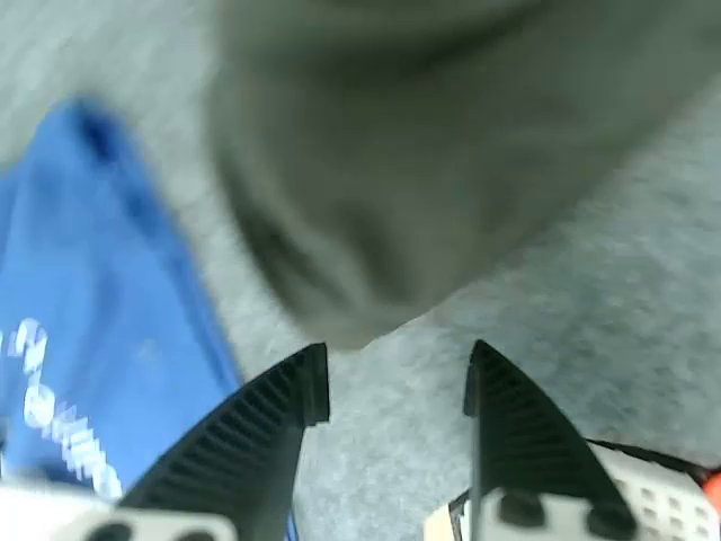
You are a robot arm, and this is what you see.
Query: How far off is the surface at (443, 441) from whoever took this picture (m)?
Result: ~0.219 m
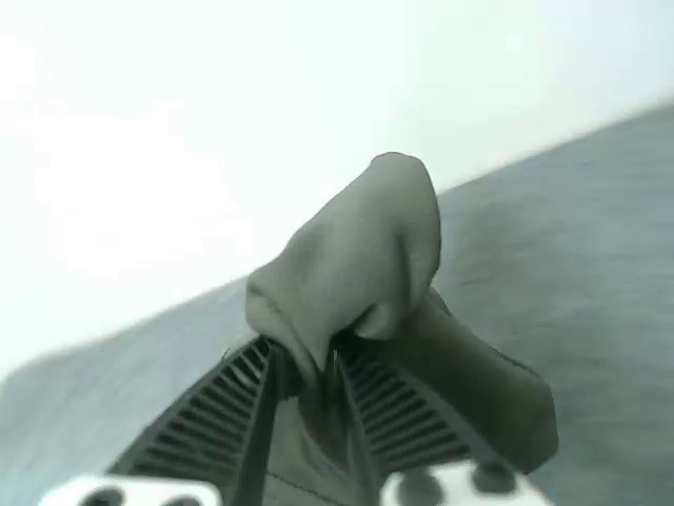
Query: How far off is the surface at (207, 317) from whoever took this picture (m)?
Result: ~0.493 m
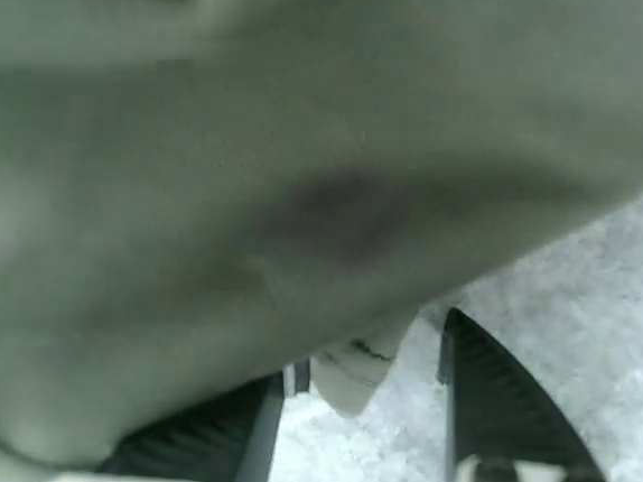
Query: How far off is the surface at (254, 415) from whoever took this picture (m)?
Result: ~0.094 m
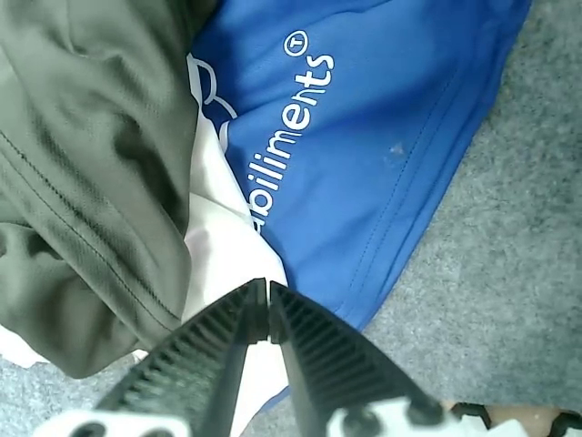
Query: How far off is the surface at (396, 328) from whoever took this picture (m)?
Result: ~0.229 m
